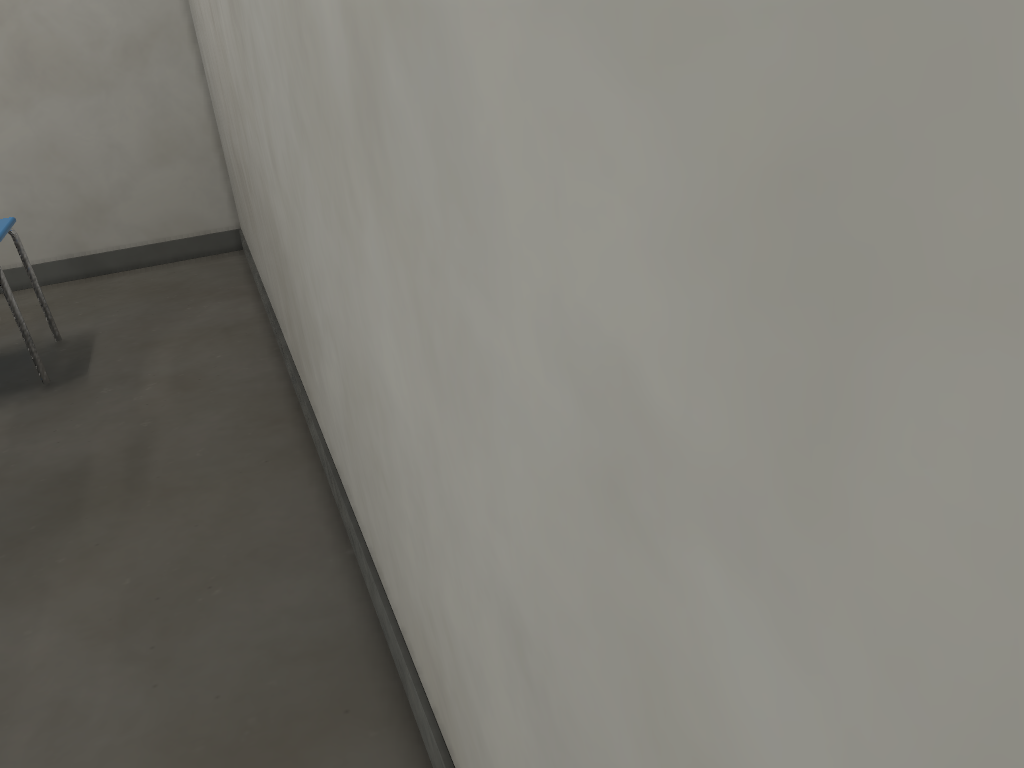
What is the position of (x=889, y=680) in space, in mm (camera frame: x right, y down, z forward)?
(84, 66, 195)

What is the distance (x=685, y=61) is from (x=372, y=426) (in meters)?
0.825

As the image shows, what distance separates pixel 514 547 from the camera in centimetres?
49.6

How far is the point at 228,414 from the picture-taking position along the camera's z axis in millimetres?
2313

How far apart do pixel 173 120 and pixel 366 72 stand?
12.296 feet

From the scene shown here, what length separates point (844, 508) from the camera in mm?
196

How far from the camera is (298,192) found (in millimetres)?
1190

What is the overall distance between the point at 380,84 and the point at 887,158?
0.442 metres

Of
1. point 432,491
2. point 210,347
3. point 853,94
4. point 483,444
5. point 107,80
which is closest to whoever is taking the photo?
point 853,94

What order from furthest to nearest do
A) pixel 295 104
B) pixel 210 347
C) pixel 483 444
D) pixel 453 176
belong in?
1. pixel 210 347
2. pixel 295 104
3. pixel 483 444
4. pixel 453 176

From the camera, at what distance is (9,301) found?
100.65 inches

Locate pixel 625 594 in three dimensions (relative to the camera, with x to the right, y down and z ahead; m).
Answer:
(0.044, 0.082, 0.342)

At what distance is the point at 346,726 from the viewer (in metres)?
1.220

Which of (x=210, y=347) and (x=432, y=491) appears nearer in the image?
(x=432, y=491)

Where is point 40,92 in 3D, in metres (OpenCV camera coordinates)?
(-1.992, -1.232, 3.706)

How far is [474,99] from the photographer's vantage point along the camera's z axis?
37.8 cm

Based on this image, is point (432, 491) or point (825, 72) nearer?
point (825, 72)

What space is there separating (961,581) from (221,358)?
2.761m

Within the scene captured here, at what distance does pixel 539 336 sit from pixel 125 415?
2283 millimetres

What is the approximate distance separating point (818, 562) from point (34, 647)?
158.0cm

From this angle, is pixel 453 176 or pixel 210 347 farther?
pixel 210 347

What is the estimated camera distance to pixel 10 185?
3.781 m

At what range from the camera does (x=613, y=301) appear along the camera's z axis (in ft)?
0.948
